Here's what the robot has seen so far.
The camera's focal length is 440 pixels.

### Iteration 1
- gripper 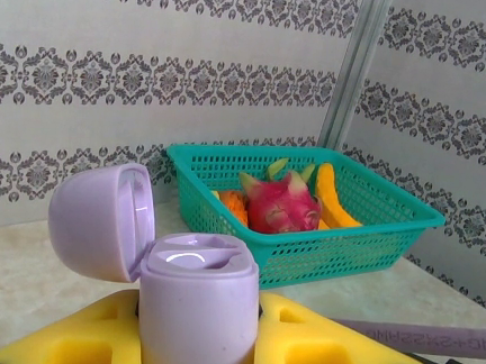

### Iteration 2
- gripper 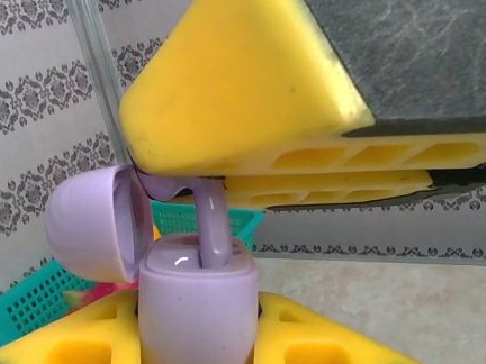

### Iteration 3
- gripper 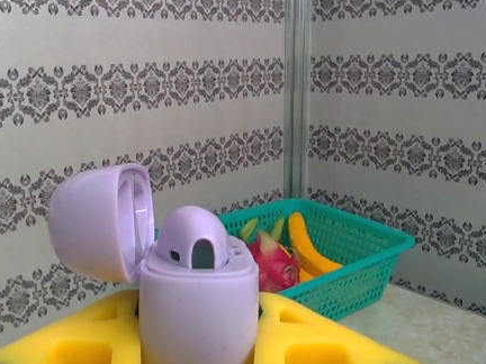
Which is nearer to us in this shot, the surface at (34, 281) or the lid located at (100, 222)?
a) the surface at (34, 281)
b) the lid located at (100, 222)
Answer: b)
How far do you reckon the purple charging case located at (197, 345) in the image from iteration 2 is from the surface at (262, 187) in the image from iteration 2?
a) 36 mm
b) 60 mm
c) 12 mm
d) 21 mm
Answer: a)
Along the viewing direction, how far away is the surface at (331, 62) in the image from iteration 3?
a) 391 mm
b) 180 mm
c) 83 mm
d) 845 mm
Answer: d)
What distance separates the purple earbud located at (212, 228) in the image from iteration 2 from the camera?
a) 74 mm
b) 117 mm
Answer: a)
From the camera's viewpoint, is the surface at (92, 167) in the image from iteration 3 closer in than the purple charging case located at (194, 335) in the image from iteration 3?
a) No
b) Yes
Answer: a)
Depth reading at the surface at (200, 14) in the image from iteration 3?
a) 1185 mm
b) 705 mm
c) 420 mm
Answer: b)
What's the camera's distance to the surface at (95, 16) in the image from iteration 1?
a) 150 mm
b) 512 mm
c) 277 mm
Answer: b)
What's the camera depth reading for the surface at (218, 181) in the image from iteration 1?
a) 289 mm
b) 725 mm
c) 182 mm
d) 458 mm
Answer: b)
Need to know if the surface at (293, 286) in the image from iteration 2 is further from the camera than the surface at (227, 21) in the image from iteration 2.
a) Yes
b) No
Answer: a)
